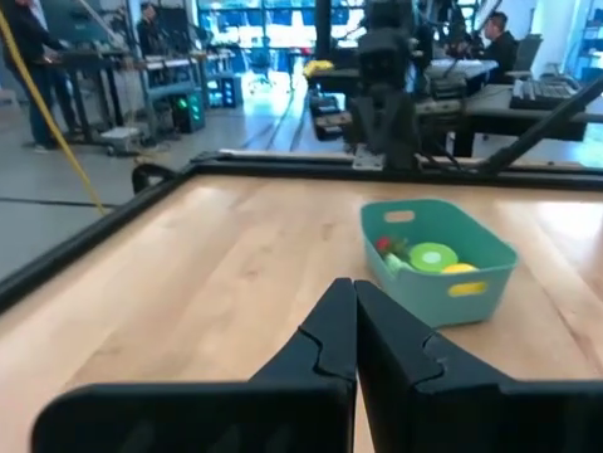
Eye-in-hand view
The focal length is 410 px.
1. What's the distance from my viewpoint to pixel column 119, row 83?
About 395.2 centimeters.
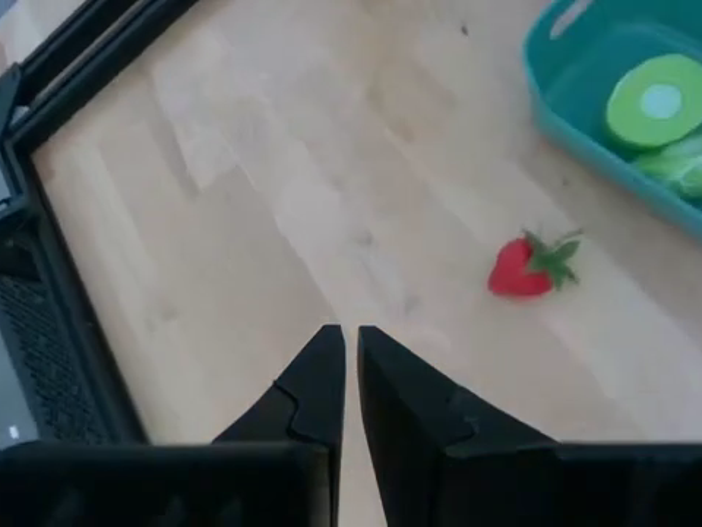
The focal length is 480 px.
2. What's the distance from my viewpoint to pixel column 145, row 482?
About 3.4 centimeters.
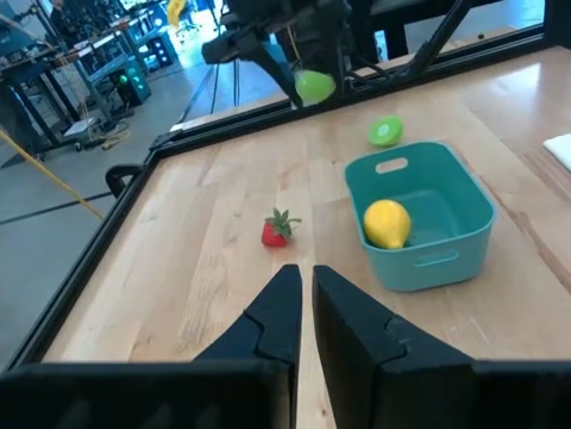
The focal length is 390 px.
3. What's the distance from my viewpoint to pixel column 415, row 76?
About 65.8 centimeters.
